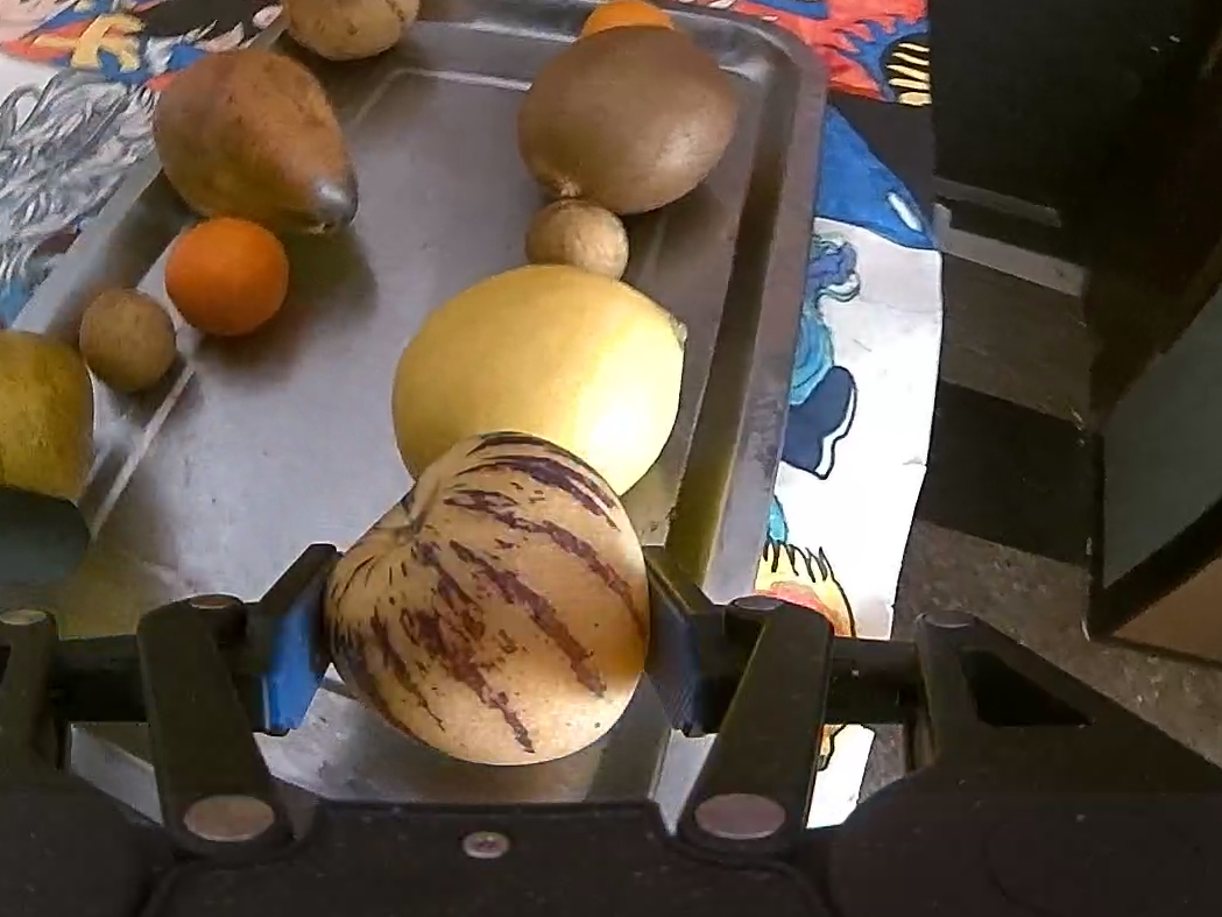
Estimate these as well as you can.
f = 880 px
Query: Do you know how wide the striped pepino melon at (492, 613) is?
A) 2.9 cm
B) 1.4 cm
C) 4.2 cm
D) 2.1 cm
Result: C
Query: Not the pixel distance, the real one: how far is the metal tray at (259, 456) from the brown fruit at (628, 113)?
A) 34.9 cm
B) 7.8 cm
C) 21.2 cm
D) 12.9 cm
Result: D
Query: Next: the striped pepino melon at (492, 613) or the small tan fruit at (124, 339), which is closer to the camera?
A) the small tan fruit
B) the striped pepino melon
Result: B
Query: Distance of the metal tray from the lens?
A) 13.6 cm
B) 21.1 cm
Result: B
